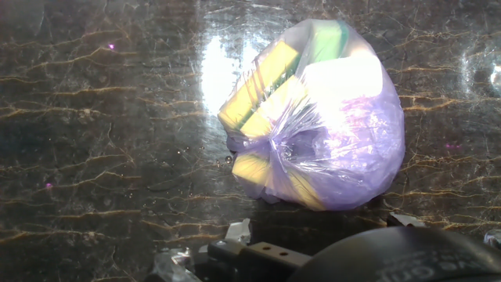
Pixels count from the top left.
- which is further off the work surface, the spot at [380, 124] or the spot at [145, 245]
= spot at [380, 124]
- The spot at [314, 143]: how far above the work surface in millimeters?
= 115
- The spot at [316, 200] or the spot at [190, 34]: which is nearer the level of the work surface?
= spot at [190, 34]
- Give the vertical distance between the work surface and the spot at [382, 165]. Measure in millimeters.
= 116
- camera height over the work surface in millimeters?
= 424
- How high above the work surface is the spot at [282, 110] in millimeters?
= 109
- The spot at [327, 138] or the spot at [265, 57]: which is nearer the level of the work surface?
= spot at [265, 57]
